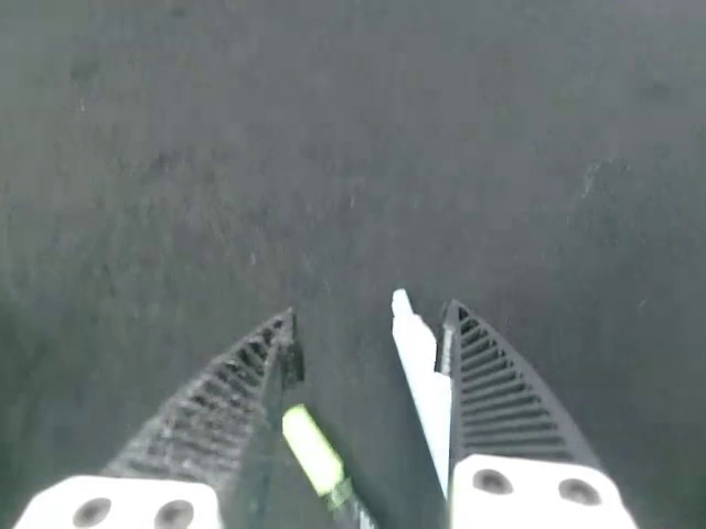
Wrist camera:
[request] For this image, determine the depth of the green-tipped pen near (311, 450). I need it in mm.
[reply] 174
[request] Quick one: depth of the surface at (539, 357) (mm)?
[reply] 193
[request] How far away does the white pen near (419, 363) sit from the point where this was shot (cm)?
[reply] 18.1
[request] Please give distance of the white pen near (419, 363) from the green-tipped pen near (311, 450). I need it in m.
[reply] 0.049
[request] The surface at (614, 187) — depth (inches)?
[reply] 8.8
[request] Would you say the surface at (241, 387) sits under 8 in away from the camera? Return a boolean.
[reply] true
